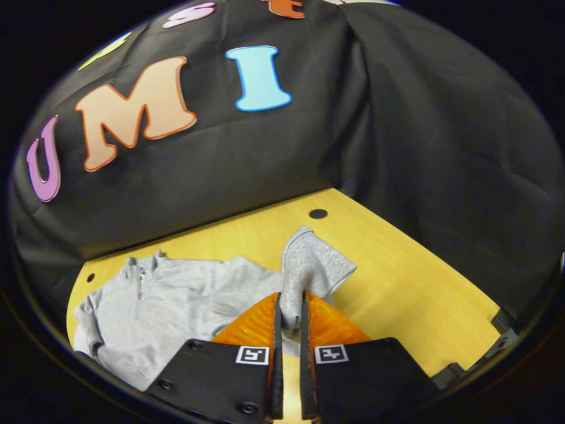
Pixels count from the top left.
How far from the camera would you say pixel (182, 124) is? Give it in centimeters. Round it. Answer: Looking through the camera, pixel (182, 124) is about 42 cm away.
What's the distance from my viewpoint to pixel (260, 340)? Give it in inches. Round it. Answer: Pixel (260, 340) lies at roughly 3 in from the camera.
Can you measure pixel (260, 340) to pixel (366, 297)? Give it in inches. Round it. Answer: A string stretched from pixel (260, 340) to pixel (366, 297) would measure 10 in.
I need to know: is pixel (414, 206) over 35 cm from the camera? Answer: yes
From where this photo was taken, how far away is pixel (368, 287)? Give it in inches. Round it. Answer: The depth of pixel (368, 287) is 11 in.
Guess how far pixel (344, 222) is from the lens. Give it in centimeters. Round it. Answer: Pixel (344, 222) lies at roughly 48 cm from the camera.
